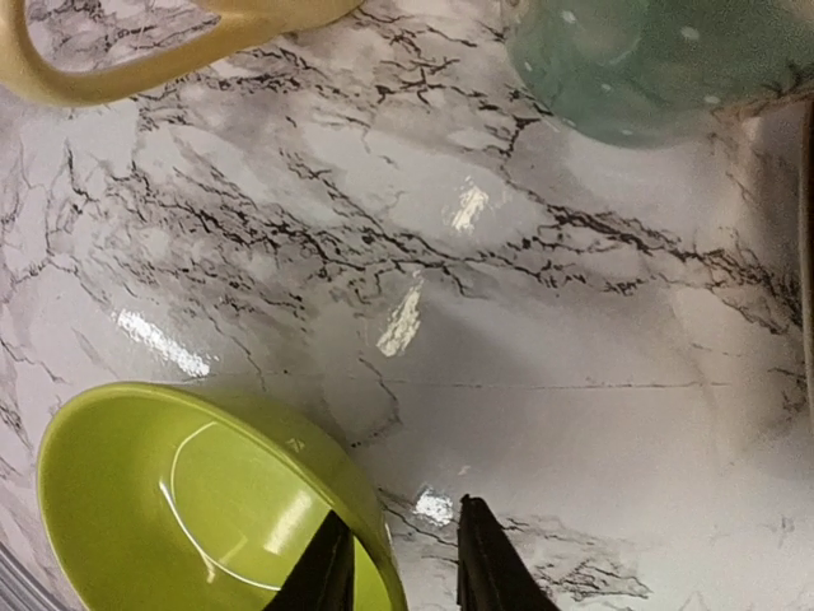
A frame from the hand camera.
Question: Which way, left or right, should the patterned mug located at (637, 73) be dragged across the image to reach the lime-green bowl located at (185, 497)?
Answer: Left.

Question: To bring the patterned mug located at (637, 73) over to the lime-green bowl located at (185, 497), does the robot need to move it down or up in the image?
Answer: Down.

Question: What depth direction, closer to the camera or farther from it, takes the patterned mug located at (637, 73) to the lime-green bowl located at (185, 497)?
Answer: Farther.

